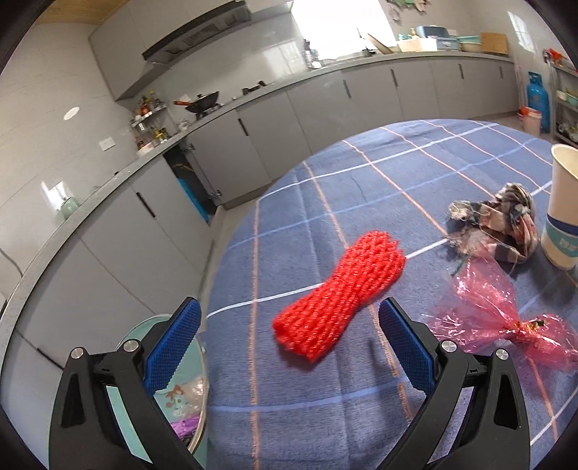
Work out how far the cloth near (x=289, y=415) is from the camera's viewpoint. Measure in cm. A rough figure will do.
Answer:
10 cm.
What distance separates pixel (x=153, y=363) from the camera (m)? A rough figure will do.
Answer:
0.06 m.
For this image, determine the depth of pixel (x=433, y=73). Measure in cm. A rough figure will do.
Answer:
120 cm.
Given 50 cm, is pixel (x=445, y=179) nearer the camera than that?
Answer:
Yes.
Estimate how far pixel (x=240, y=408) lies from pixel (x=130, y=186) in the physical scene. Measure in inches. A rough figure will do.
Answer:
40 in.
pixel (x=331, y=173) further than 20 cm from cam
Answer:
Yes.
